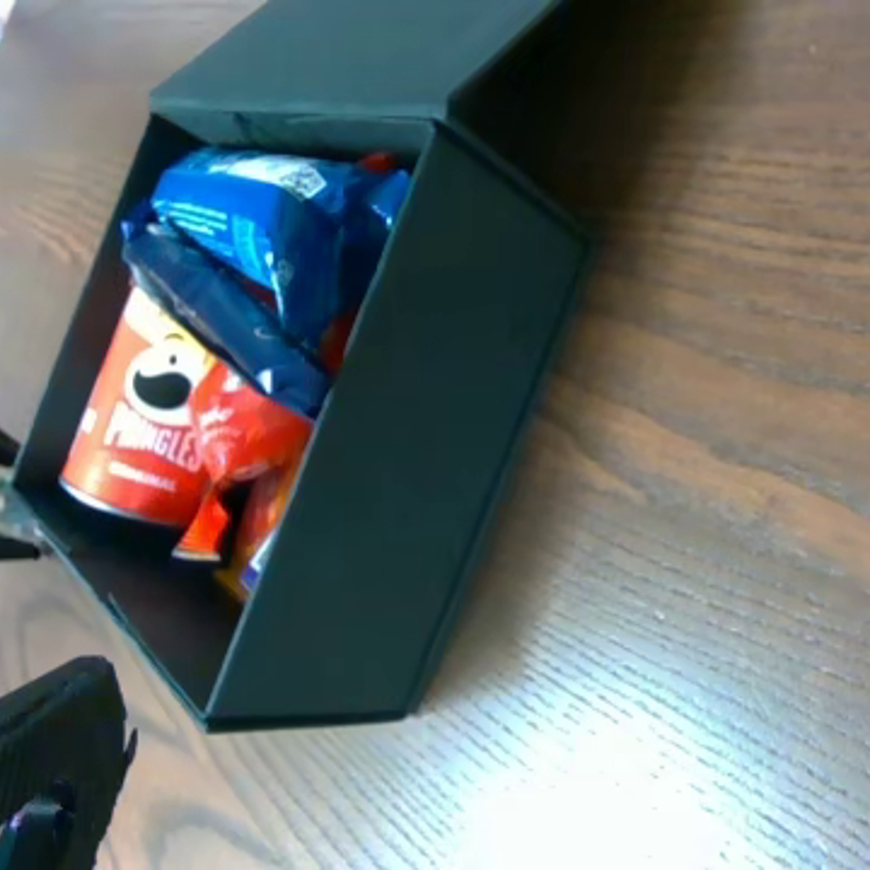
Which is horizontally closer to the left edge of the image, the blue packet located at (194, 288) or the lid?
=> The blue packet
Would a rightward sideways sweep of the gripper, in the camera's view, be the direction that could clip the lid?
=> No
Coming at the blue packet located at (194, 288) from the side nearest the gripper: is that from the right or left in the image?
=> Right
